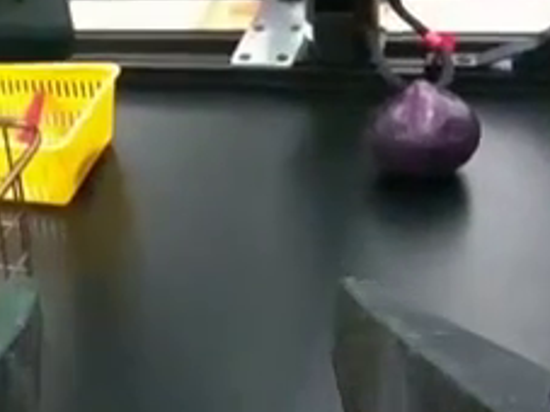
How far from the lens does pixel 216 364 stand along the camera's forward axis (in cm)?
41.3

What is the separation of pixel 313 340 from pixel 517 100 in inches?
10.70

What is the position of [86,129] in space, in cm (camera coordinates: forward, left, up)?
(52.0, 12.9, 5.2)

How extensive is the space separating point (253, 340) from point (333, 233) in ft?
0.321

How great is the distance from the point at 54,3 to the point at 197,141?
0.627 ft

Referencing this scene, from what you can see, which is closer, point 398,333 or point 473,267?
point 398,333

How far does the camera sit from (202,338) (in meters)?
0.429

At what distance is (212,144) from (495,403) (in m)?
0.510

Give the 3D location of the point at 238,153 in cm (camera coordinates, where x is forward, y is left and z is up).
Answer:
(56.6, 2.8, 3.7)

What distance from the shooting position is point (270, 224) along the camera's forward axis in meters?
0.502

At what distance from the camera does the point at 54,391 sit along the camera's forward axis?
40.1 cm

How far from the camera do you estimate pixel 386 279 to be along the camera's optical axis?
1.505 ft

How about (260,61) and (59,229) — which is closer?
(59,229)

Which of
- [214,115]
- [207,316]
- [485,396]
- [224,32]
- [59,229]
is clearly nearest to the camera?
[485,396]

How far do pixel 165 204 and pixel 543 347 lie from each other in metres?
0.238

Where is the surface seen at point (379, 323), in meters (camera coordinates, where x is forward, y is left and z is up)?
(0.093, -0.011, -0.013)

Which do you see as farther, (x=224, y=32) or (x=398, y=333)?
(x=224, y=32)

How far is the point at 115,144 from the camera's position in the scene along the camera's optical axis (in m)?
0.584

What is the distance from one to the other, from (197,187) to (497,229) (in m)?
0.187

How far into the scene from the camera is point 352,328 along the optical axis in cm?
10.2

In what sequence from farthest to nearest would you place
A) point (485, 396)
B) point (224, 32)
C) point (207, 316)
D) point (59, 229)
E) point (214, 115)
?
point (224, 32) → point (214, 115) → point (59, 229) → point (207, 316) → point (485, 396)

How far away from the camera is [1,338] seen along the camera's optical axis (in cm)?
8.1

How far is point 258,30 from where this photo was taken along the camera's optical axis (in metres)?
0.680
